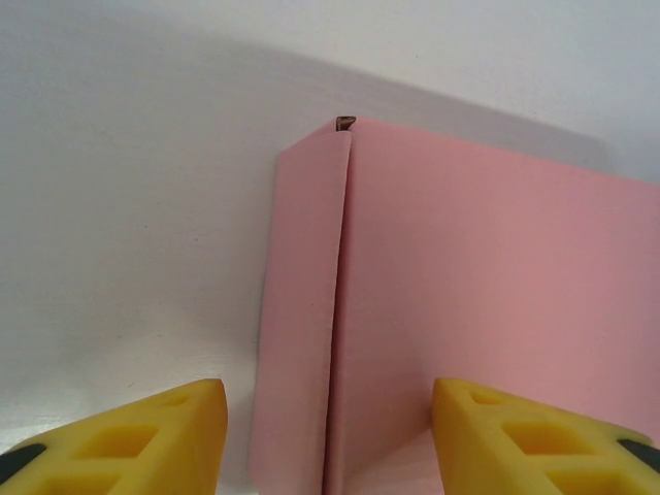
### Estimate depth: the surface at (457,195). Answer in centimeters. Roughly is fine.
Approximately 10cm.

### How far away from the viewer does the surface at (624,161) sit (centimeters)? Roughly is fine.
I'd estimate 20cm.

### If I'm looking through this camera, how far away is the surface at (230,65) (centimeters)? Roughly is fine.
12cm.

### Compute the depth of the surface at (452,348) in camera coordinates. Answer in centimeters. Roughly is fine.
About 10cm from the camera.

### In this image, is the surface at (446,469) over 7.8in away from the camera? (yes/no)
No

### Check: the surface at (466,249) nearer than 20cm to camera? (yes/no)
Yes

